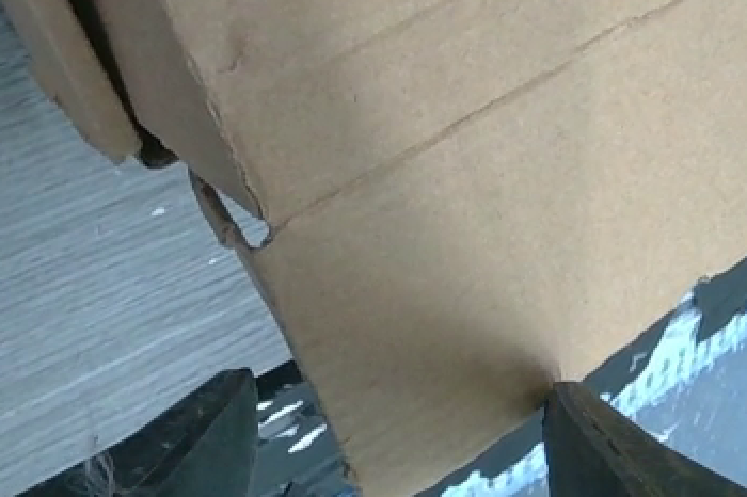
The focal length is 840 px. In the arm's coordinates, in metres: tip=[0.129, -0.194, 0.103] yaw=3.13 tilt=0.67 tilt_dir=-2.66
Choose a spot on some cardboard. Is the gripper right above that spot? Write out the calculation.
Cardboard: pixel (523, 39)
Where the gripper would land: (391, 378)
Gap right in the picture ≈ 0.018 m
Gap up in the picture ≈ 0.059 m
Picture right, in the arm's axes = (cos(yaw), sin(yaw)) = (cos(3.13), sin(3.13)) = (-1.000, 0.012)
Picture up, in the arm's axes = (-sin(yaw), cos(yaw)) = (-0.012, -1.000)
Move = gap right · picture right + gap up · picture up = 0.018 · (-1.000, 0.012) + 0.059 · (-0.012, -1.000) = (-0.019, -0.059) m
Goal = tip + move = (0.129, -0.194) + (-0.019, -0.059) = (0.110, -0.253) m
Length of the move = √((-0.019)² + (-0.059)²) = 0.062 m
Lined up (within 0.02 m)? 0.062 ≥ 0.02, so no
